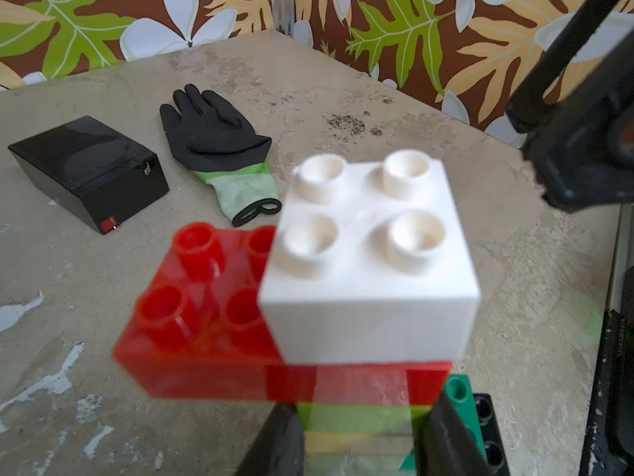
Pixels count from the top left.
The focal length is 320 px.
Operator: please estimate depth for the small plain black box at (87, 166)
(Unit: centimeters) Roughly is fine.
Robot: 30 cm.
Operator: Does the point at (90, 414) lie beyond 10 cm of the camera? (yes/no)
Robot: Yes.
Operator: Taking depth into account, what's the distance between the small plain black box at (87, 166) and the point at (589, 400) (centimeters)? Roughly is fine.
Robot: 46 cm.
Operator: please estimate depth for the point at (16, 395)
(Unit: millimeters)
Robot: 241 mm.
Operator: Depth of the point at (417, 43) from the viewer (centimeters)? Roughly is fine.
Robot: 55 cm.
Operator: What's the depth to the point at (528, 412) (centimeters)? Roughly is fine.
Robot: 23 cm.
